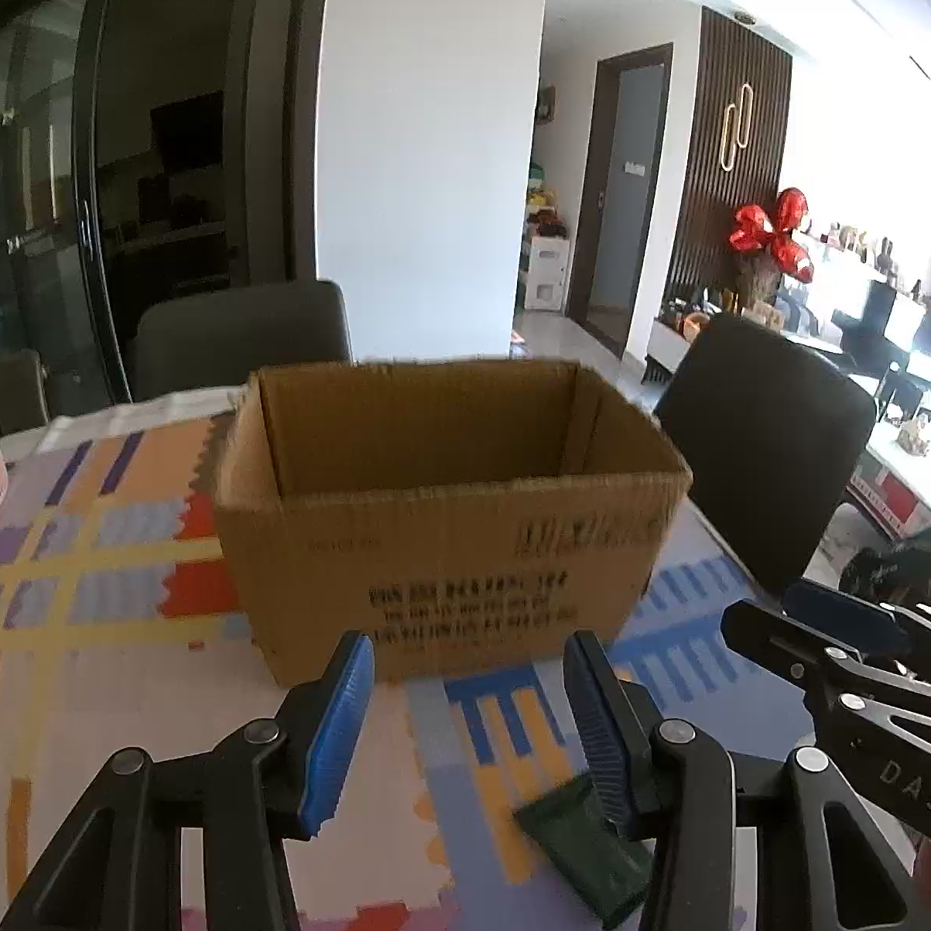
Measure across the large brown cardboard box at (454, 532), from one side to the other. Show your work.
Physical span ≈ 20.1 cm
Opposite edges: (445, 363), (462, 672)
Span in pixels = √((462 - 445)² + (672 - 363)²) = 309 px
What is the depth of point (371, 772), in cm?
24.2
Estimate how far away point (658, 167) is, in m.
1.894
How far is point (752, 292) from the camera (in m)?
2.067
